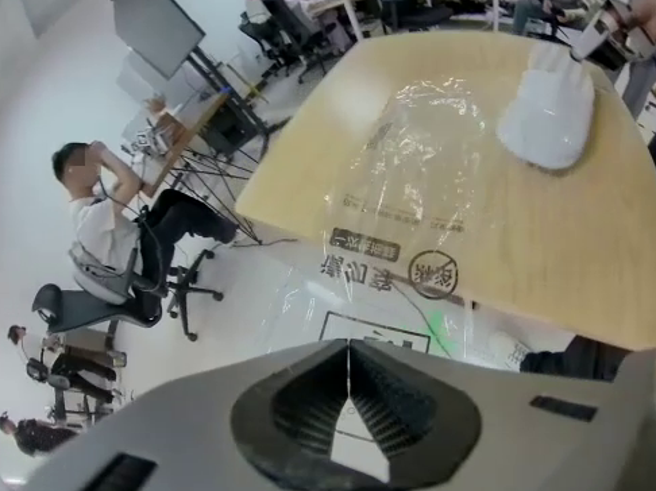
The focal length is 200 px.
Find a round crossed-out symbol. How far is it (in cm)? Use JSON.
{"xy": [435, 273], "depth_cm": 17.8}
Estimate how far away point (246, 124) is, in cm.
170.8
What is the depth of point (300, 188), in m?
0.279
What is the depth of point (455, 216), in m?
0.188
